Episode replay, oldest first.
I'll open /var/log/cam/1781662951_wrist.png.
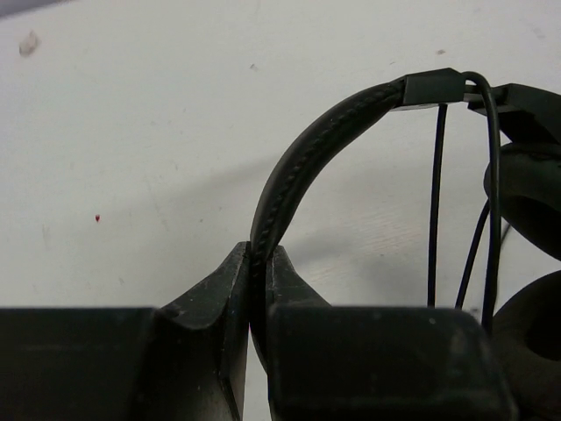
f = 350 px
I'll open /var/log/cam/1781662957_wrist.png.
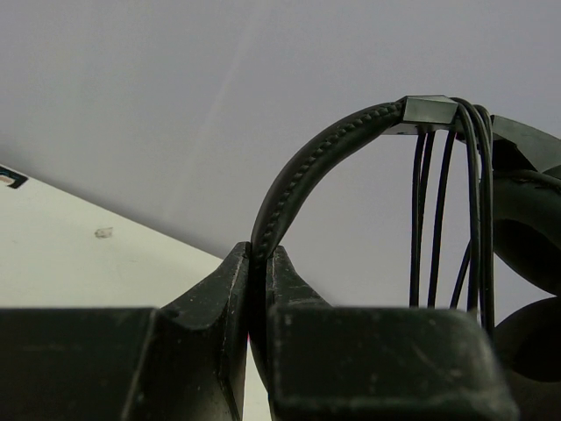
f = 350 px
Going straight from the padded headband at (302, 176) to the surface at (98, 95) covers 48 centimetres.
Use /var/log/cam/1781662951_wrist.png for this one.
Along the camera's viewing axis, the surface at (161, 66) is 38 centimetres out.
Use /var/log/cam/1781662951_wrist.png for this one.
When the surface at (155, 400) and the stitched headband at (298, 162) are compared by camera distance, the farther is the stitched headband at (298, 162).
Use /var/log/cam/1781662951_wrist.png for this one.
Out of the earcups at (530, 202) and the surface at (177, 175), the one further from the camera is the surface at (177, 175).
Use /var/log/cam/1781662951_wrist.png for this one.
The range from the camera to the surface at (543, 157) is 14 centimetres.
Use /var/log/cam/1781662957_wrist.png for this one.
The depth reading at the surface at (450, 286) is 66 centimetres.
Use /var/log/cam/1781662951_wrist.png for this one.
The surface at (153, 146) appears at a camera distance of 36 centimetres.
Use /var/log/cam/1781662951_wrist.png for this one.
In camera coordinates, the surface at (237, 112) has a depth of 36 centimetres.
